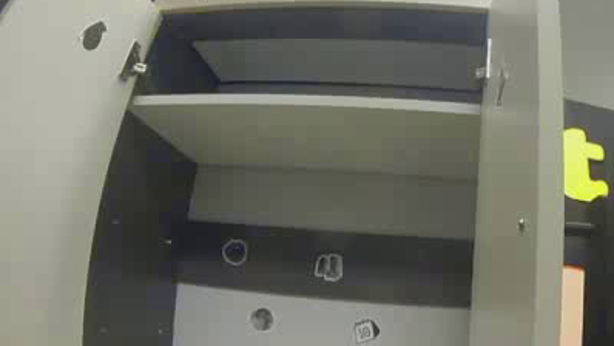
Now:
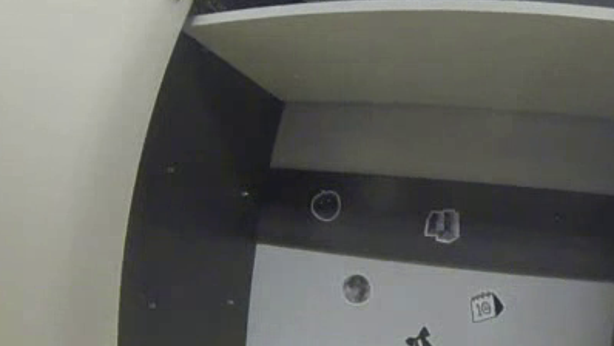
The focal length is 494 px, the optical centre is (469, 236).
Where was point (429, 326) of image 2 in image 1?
out of view
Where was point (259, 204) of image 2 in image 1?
[180, 250]
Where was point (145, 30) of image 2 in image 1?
[101, 108]
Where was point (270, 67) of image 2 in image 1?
[191, 137]
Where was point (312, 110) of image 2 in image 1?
[221, 172]
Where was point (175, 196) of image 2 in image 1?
[120, 243]
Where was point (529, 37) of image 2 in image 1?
[387, 123]
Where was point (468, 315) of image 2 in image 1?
[352, 338]
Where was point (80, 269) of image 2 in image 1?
[57, 299]
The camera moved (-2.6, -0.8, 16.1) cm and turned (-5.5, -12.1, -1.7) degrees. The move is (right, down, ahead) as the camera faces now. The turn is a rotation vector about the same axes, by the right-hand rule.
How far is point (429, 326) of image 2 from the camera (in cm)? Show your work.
Same point in image 1: out of view, so can't triangulate
Depth by eye ~ 60.4 cm
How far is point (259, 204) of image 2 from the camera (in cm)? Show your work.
Same point in image 1: (180, 250)
Lens distortion: too large to triangulate
Depth by eye ~ 64.2 cm
